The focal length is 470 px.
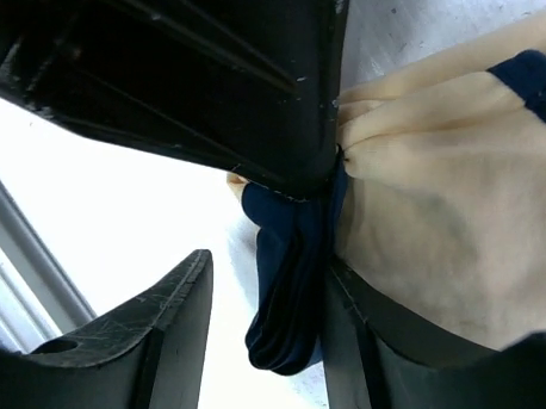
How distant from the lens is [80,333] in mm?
81

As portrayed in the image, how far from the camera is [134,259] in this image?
19.3 cm

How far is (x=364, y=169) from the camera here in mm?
126

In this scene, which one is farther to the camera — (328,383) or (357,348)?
(328,383)

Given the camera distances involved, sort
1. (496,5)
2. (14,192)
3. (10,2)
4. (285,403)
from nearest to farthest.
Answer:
(10,2) < (496,5) < (285,403) < (14,192)

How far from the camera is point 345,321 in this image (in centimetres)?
9.6

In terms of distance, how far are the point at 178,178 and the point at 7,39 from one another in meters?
0.101

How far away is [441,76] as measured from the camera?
112 mm

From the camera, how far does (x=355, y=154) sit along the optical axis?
4.94 inches

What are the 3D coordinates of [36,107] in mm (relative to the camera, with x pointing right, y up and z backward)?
(-37, 15, -73)

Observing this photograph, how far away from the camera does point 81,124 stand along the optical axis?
79mm

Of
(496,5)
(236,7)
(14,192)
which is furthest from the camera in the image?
(14,192)

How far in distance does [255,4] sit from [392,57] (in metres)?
0.049

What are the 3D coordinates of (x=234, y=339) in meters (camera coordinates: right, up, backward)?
(-0.015, -0.053, -0.185)

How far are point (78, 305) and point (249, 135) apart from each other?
0.545 ft

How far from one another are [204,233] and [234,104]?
8.2cm

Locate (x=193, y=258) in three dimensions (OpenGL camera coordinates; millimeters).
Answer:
(-23, -15, -133)

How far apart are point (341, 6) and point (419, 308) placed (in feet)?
0.288

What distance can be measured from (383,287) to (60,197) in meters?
0.141

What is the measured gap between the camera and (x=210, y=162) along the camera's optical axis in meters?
0.104

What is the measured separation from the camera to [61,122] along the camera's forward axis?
0.076 metres

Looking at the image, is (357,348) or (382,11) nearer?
(357,348)

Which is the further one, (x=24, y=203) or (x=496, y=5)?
(x=24, y=203)
